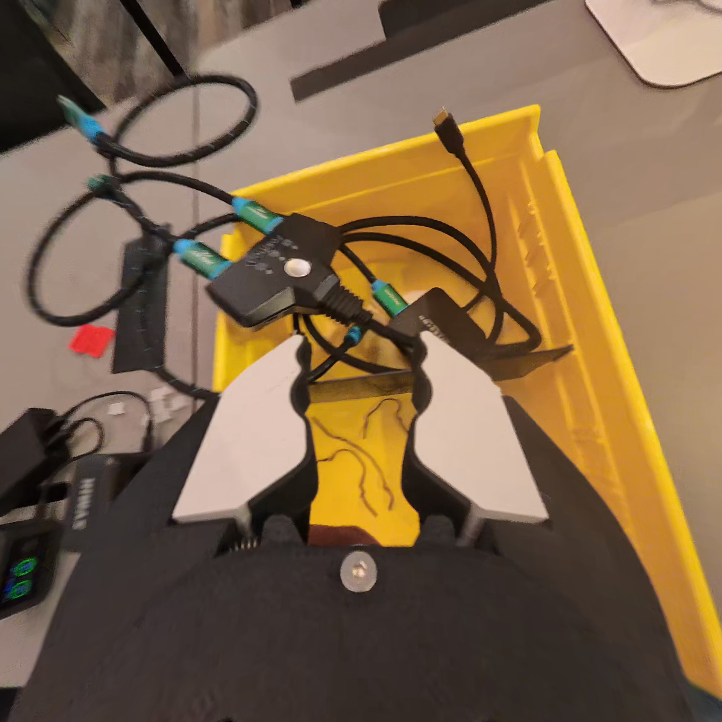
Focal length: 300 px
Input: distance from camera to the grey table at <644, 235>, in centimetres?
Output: approx. 24.5 cm
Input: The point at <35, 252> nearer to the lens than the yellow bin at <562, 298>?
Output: nope
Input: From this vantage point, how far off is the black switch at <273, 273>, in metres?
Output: approx. 0.185 m
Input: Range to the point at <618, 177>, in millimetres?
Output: approx. 262 mm
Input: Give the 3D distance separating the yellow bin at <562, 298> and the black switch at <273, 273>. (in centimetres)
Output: approx. 16.9 cm
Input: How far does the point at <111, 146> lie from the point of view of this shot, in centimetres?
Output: approx. 19.7 cm
